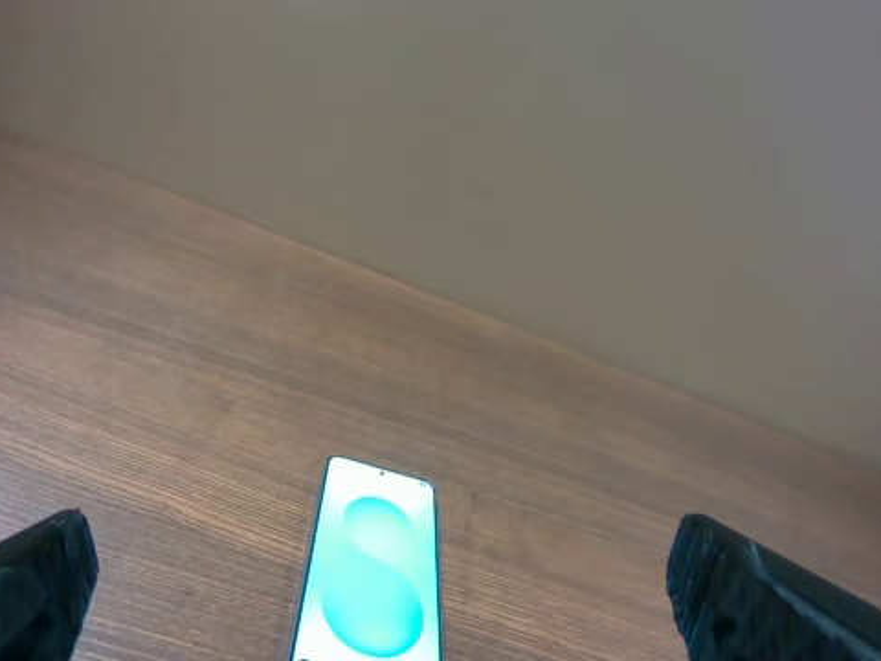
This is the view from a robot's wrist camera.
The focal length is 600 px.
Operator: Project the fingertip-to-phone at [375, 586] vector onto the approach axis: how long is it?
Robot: Roughly 13.9 centimetres ahead of the tips.
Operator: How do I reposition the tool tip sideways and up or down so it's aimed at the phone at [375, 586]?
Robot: Correction is 0.8 centimetres left and 17.2 centimetres down.
